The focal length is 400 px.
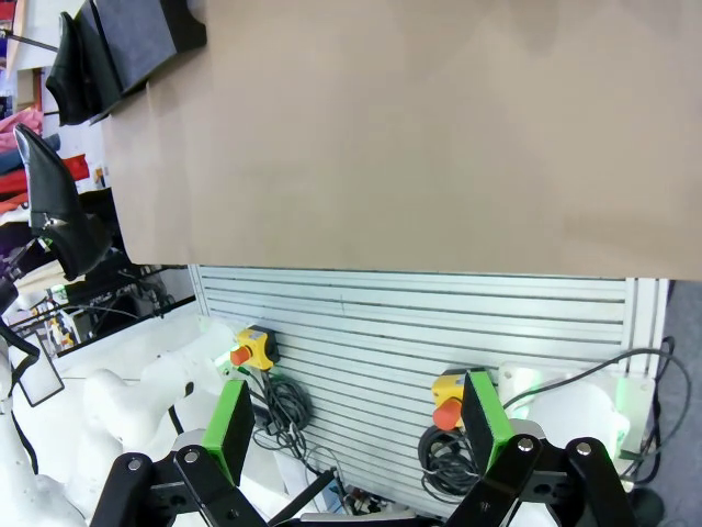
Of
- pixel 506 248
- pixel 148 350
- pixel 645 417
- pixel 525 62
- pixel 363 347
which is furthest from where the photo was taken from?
pixel 148 350

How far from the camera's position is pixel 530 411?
1.702 feet

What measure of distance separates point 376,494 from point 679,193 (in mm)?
898

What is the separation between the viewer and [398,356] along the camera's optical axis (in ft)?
2.262

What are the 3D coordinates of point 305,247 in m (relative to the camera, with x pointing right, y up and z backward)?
(-0.062, 0.031, -0.541)

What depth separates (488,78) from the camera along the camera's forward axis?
0.333m

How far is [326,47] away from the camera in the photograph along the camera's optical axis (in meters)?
0.421

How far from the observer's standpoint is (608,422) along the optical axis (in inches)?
17.52

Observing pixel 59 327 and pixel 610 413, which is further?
pixel 59 327

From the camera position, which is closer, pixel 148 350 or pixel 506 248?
pixel 506 248

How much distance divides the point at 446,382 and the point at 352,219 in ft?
0.969

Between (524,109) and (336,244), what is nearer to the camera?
(524,109)

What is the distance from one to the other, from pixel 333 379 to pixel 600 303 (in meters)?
0.546

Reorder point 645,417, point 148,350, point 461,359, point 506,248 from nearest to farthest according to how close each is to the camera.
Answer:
point 506,248 → point 645,417 → point 461,359 → point 148,350

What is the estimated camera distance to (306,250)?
1.782ft

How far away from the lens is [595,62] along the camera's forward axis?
0.881 ft

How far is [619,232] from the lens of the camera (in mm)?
306

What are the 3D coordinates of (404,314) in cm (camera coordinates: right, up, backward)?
(8.8, -7.3, -65.3)

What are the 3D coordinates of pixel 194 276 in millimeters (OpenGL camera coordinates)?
(-422, -15, -1022)

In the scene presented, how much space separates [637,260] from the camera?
0.987 ft

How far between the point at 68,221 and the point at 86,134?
2.946 meters

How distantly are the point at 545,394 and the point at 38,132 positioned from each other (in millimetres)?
2269

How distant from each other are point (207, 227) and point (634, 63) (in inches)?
25.96
